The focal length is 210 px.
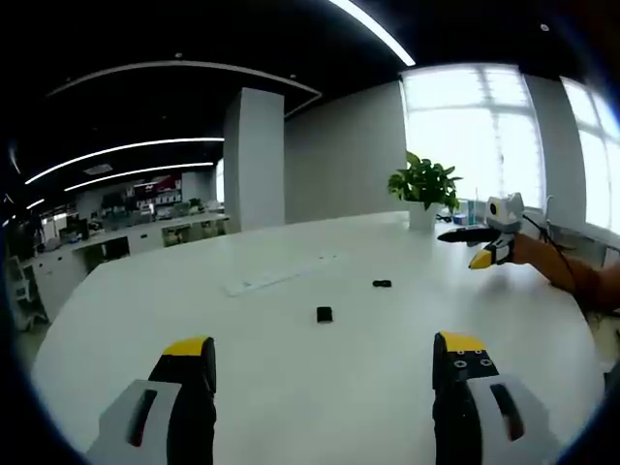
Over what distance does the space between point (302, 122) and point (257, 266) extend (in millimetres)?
3525

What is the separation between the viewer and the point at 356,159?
2.670 meters

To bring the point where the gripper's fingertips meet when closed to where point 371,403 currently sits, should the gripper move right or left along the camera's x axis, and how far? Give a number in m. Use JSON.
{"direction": "right", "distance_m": 0.044}

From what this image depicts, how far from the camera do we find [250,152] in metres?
2.400

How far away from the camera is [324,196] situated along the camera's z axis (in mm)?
3220

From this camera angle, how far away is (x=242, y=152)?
7.657 feet

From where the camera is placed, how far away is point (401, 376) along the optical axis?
0.151 meters

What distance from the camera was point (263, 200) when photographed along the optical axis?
8.786 feet

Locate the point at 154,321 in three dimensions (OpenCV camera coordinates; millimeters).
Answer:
(-247, 114, 218)

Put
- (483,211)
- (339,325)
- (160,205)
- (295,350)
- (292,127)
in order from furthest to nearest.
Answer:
(160,205) > (292,127) > (483,211) > (339,325) > (295,350)

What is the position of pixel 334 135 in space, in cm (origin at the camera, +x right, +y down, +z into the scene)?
(22.8, -166.3, 280.4)

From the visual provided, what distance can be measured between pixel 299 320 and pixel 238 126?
108.01 inches

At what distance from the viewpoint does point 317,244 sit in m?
0.651

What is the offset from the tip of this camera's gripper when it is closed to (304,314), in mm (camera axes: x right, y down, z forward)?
(-18, 44, 145)

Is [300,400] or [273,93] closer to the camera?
[300,400]

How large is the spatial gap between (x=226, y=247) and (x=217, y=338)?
48.8cm

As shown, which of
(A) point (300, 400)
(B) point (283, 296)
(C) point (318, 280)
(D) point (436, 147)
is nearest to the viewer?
(A) point (300, 400)

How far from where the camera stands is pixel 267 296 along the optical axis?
320mm

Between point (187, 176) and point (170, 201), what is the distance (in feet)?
2.632

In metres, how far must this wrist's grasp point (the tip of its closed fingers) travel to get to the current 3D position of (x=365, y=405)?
0.088

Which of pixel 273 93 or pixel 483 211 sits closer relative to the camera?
pixel 483 211

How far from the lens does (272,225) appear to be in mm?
2862

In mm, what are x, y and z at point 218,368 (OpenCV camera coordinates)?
(-101, 124, 161)

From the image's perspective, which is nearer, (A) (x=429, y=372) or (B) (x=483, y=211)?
(A) (x=429, y=372)

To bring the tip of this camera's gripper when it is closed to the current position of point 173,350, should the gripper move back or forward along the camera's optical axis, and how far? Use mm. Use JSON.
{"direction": "back", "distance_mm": 49}

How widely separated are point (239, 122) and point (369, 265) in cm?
264.6

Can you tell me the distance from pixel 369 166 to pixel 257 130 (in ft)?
5.220
